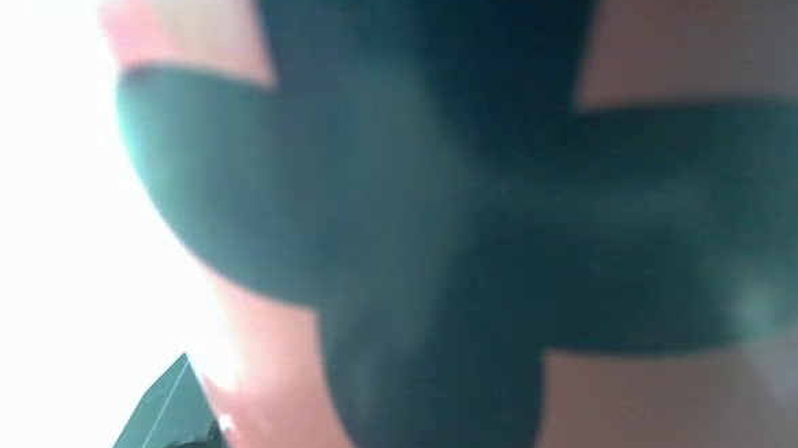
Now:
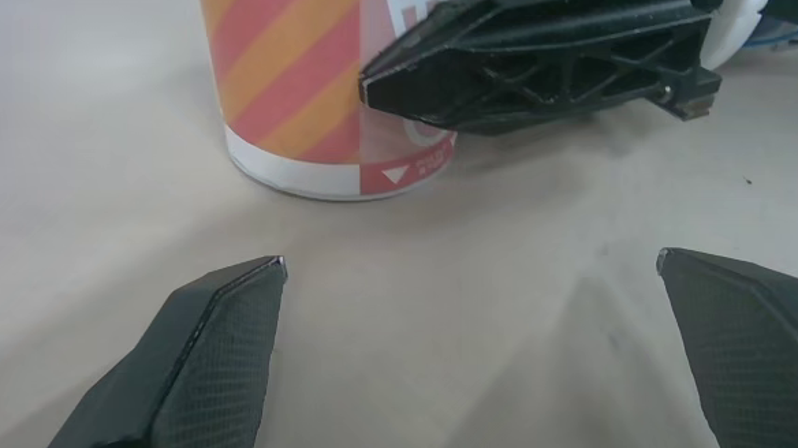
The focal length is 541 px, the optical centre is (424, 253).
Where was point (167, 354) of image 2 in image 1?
on the gripper
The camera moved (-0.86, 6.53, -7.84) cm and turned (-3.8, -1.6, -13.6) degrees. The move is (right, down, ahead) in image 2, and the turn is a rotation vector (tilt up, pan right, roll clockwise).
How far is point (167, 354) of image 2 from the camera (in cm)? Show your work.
In image 1: it moves with the camera, so can't triangulate
Estimated depth ≈ 6.4 cm
